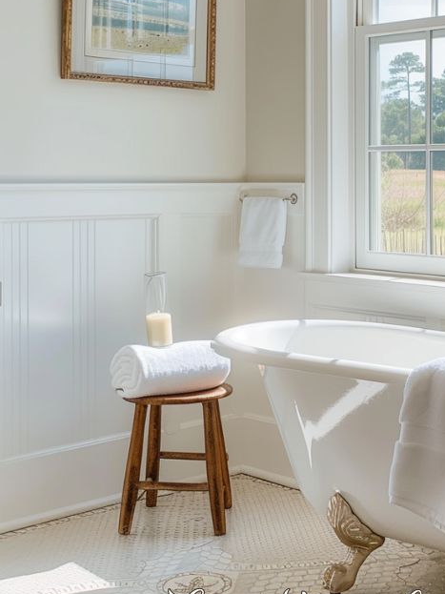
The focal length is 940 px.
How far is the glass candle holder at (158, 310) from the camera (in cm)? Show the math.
Edges: (154, 272), (160, 348)
Real size ≈ 25.4 cm
Apparent size = √((160 − 154)² + (348 − 272)²) = 76 px
Depth = focal length × real size ÷ apparent size = 940 × 25.4 ÷ 76 = 314.2 cm
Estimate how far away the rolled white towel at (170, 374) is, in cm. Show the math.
Edges: (110, 374), (230, 362)
Real size ≈ 37.0 cm
Apparent size = √((230 − 110)² + (374 − 362)²) = 121 px
Depth = focal length × real size ÷ apparent size = 940 × 37.0 ÷ 121 = 287.4 cm
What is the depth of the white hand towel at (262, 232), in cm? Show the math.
Edges: (265, 197), (260, 268)
Real size ≈ 25.7 cm
Apparent size = √((265 − 260)² + (268 − 197)²) = 71 px
Depth = focal length × real size ÷ apparent size = 940 × 25.7 ÷ 71 = 340.3 cm
